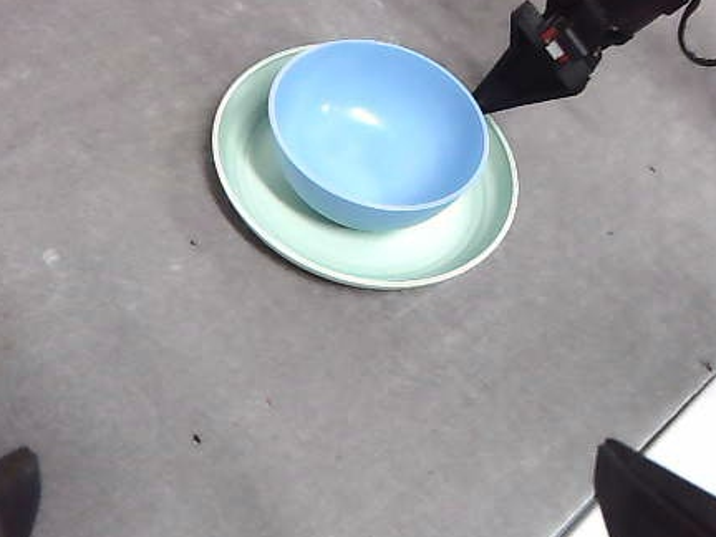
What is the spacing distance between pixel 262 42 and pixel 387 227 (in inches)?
7.67

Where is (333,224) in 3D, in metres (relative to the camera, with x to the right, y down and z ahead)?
(-0.015, -0.027, 0.468)

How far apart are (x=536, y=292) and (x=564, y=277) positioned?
26 millimetres

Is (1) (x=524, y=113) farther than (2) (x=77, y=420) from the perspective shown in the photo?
Yes

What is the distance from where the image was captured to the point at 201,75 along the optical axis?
0.521 metres

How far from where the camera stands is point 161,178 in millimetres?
464

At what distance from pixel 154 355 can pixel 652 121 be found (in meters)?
0.423

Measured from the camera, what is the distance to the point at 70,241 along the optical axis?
425 mm

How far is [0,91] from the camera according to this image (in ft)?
1.551

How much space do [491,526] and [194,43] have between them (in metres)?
0.376

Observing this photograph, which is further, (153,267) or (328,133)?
(328,133)

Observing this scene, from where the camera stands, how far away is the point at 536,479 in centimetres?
41.3

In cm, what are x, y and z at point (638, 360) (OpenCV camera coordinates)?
(17.2, 5.7, 47.3)

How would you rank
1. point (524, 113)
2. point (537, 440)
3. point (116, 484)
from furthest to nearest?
point (524, 113)
point (537, 440)
point (116, 484)

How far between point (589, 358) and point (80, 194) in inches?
12.69

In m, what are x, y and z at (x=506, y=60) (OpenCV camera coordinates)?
(0.097, -0.137, 0.504)

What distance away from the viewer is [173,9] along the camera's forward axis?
0.550m

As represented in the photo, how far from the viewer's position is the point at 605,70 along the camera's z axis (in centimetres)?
62.2

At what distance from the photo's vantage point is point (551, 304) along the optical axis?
1.578ft

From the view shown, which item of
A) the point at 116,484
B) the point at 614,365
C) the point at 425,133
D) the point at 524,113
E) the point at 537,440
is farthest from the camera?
the point at 524,113

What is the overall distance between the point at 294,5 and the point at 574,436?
0.375 meters

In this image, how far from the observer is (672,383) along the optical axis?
1.538 ft

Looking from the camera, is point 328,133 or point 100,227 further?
point 328,133
